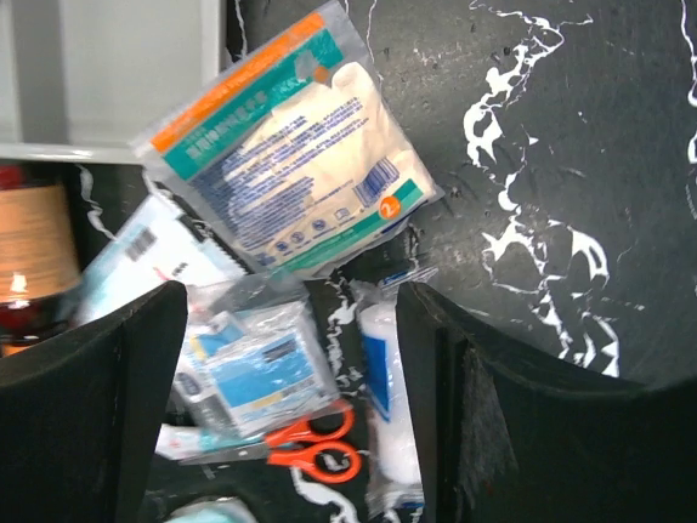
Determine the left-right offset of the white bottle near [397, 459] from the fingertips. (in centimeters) right: 4.5 cm
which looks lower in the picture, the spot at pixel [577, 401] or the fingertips the spot at pixel [577, 401]
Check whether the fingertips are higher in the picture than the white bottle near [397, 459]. yes
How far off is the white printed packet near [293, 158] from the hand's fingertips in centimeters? 6.6 cm
